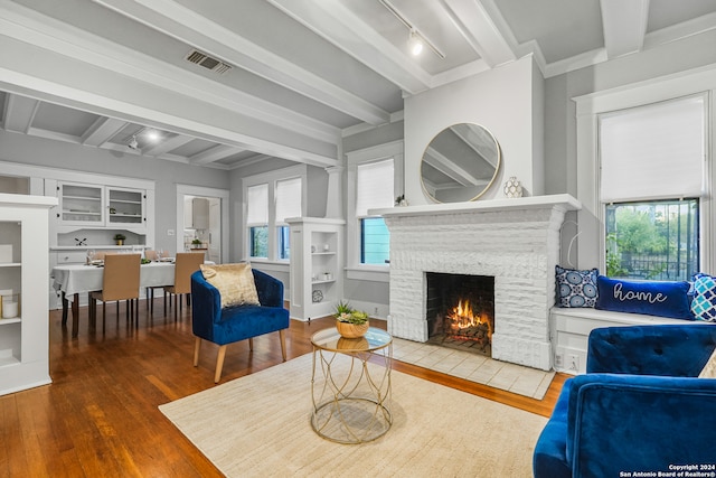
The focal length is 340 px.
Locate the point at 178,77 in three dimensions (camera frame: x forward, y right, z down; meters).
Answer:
(3.35, -1.74, -1.56)

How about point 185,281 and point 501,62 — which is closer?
point 501,62

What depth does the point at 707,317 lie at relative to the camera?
98.0 inches

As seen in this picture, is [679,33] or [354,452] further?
[679,33]

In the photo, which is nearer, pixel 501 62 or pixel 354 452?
pixel 354 452

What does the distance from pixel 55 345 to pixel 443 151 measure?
459 cm

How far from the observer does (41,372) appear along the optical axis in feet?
8.91

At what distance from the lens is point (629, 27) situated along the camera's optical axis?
2.65 metres

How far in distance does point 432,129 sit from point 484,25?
1196mm

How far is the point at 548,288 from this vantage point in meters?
3.00

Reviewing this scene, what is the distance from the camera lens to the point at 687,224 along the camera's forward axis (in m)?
2.85

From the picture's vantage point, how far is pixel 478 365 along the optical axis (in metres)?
3.10

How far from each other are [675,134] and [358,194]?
11.2 ft

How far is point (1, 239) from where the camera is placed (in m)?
2.81

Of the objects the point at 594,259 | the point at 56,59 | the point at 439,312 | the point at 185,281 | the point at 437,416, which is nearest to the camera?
the point at 437,416

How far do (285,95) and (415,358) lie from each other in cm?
324

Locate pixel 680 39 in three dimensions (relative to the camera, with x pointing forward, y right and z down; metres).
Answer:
(2.82, 2.64, -1.63)

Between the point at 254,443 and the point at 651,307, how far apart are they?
3.05m

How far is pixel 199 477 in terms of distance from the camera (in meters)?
1.68

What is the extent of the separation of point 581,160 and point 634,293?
1.28 meters

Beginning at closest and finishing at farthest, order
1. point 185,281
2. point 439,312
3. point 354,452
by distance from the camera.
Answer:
point 354,452 < point 439,312 < point 185,281

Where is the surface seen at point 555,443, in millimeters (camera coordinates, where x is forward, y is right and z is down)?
(1160, 664, 689)

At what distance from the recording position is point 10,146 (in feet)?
16.6
